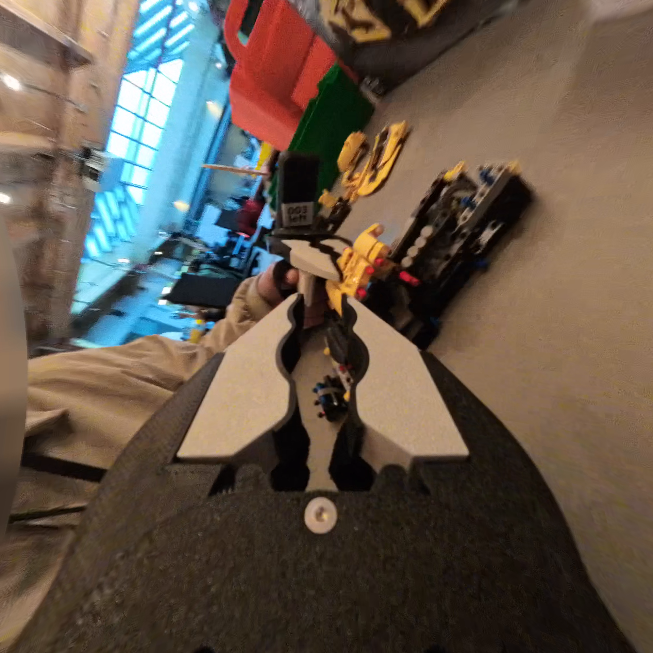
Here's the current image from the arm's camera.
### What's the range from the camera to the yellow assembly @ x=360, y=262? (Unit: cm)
From the lens, the yellow assembly @ x=360, y=262 is about 19.7 centimeters away.

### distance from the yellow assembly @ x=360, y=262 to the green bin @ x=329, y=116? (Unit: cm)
Going straight from the yellow assembly @ x=360, y=262 to the green bin @ x=329, y=116 covers 48.1 centimeters.

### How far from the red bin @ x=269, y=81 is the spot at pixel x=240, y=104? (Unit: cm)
The distance from the spot at pixel x=240, y=104 to the red bin @ x=269, y=81 is 12.8 centimeters.

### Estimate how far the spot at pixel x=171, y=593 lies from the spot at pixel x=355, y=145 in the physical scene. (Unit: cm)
Between the spot at pixel x=355, y=145 and the spot at pixel x=171, y=593, the distance is 56.2 centimeters.

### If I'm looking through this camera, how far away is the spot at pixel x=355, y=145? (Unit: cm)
In this image, the depth of the spot at pixel x=355, y=145 is roughly 47.3 centimeters.

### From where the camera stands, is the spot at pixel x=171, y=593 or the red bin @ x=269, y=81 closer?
Out of the spot at pixel x=171, y=593 and the red bin @ x=269, y=81, closest to the camera is the spot at pixel x=171, y=593.

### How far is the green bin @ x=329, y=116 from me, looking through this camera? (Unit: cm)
The z-distance from the camera to the green bin @ x=329, y=116 is 52.2 centimeters.

